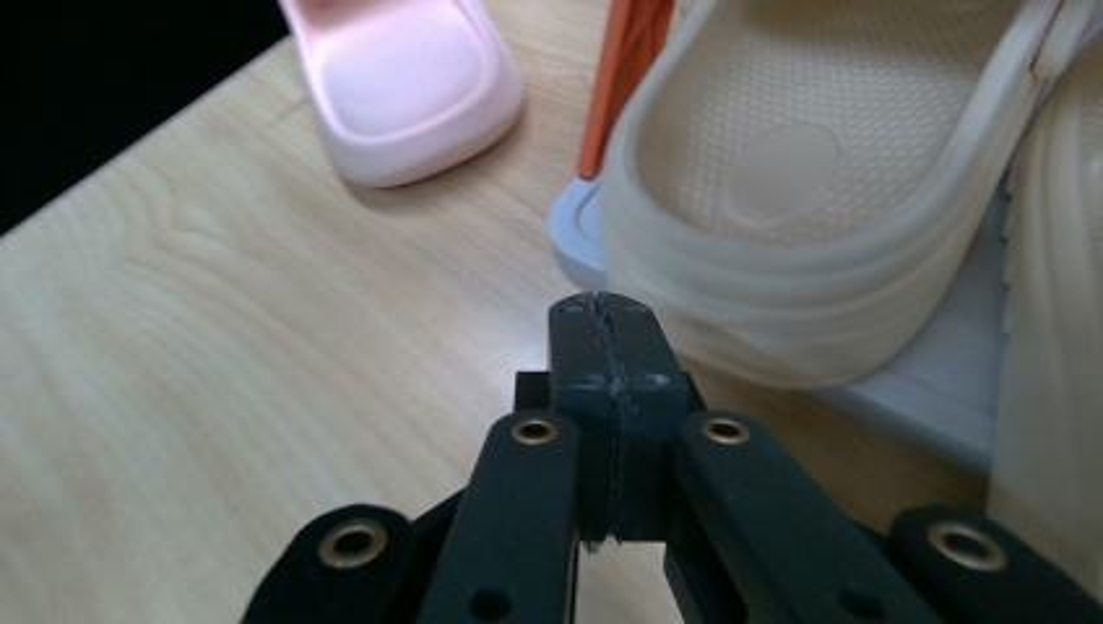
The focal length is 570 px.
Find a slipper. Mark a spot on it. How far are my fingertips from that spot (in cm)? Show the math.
Where the fingertips would meet: pixel (595, 344), depth ≈ 11.2 cm
Slipper: pixel (412, 71), depth ≈ 23.6 cm
Ahead = object depth - fingertip depth = 23.6 - 11.2 = 12.4 cm
Right of the fingertips ≈ -6.7 cm
Down from the fingertips ≈ -10.7 cm
Distance = sqrt(ahead^2 + right^2 + down^2) = sqrt(12.4^2 + (-6.7)^2 + (-10.7)^2) = 17.7 cm
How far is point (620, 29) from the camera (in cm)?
17.7
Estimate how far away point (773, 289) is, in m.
0.11
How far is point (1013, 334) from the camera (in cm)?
13.6
